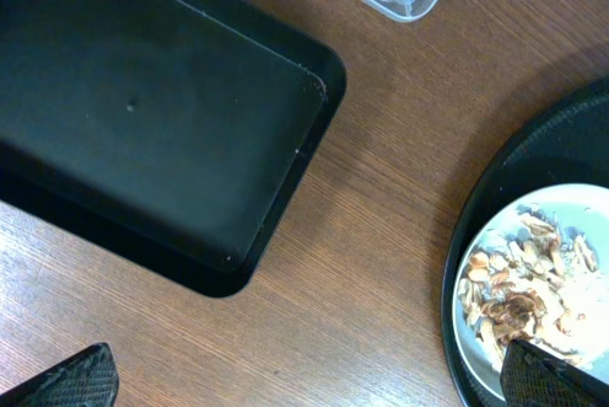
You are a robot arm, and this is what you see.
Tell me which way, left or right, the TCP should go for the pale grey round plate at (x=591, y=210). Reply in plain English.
Relative to the end effector, the pale grey round plate falls on the right.
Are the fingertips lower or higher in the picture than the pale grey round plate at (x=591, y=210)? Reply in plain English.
The fingertips are lower in the picture.
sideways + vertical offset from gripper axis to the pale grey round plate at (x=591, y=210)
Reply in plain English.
In the gripper's frame, pointing the fingers straight at the pale grey round plate at (x=591, y=210) calls for a shift of 227 mm to the right and 61 mm down.
